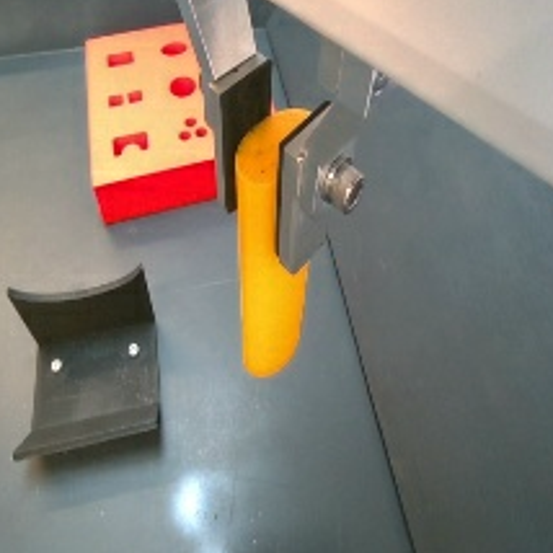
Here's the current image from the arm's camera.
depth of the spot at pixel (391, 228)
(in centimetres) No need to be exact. Approximately 43 centimetres.
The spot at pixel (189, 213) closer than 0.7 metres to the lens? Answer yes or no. yes
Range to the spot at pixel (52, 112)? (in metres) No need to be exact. It's about 0.56 metres away.
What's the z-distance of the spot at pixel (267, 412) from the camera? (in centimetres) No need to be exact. Its depth is about 39 centimetres.
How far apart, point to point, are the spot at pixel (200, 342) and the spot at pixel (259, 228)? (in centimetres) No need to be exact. The distance is about 29 centimetres.
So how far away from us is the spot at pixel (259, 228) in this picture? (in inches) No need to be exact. Roughly 6 inches.
